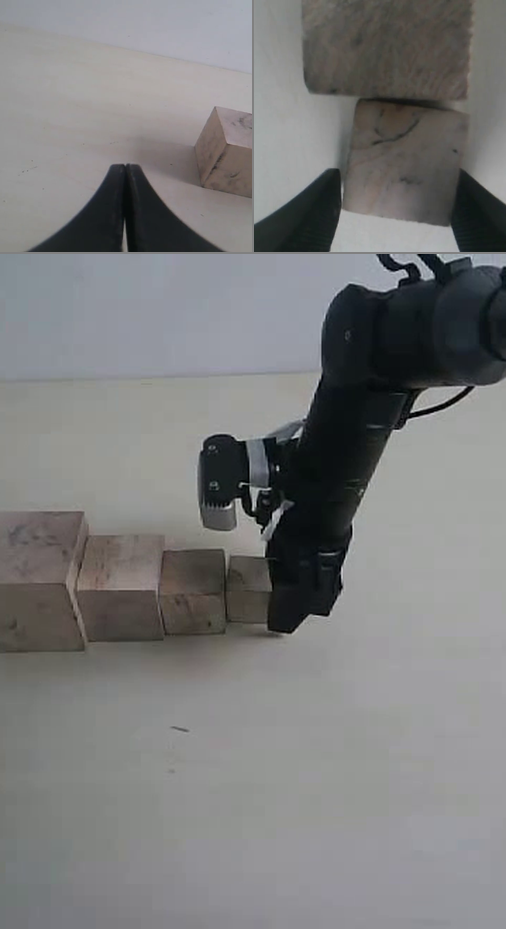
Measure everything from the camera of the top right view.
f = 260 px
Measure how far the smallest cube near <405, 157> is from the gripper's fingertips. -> 41 millimetres away.
